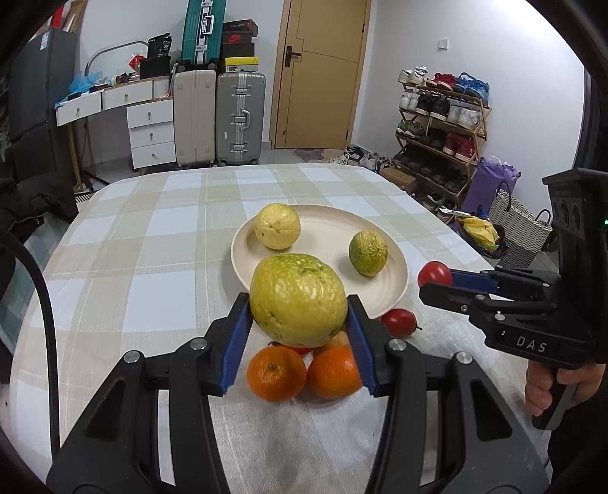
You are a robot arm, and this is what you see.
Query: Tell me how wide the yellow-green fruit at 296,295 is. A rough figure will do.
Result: 5 cm
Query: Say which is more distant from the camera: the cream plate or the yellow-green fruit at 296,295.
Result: the cream plate
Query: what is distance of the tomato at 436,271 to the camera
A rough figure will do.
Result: 16 cm
